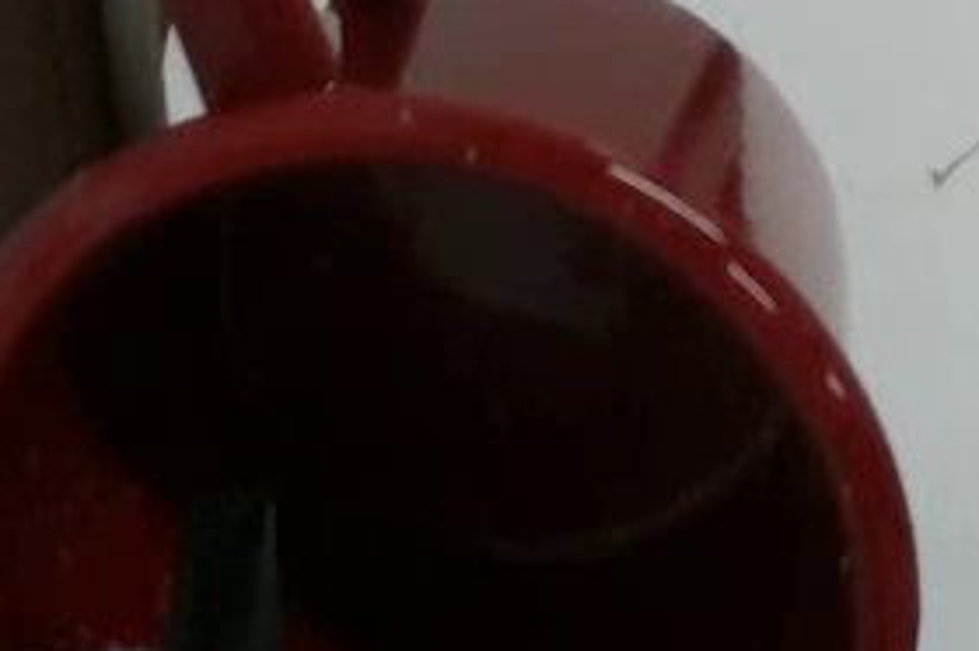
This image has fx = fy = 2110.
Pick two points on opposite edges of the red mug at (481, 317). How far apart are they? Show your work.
True size ≈ 7.8 cm
Edges: (30, 222), (864, 398)
Size in the image = √((864 - 30)² + (398 - 222)²) = 852 px
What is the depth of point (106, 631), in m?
0.241
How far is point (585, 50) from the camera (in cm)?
22.2
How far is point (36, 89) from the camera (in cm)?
23.1
